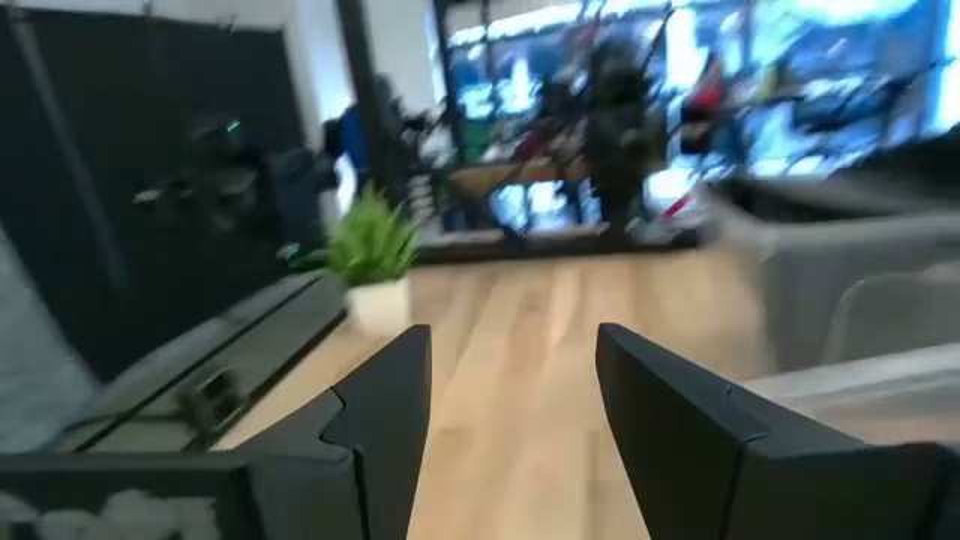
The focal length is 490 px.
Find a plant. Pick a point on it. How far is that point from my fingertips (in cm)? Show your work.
Where the fingertips would meet: pixel (526, 354), depth ≈ 10.9 cm
Plant: pixel (371, 254), depth ≈ 55.4 cm
Ahead = object depth - fingertip depth = 55.4 - 10.9 = 44.5 cm
Right of the fingertips ≈ -13.3 cm
Down from the fingertips ≈ -3.7 cm
Distance = √(ahead² + right² + down²) = √(44.5² + (-13.3)² + (-3.7)²) = 46.6 cm
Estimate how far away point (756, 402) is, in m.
0.069
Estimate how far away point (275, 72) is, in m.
3.571
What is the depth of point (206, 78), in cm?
305.2
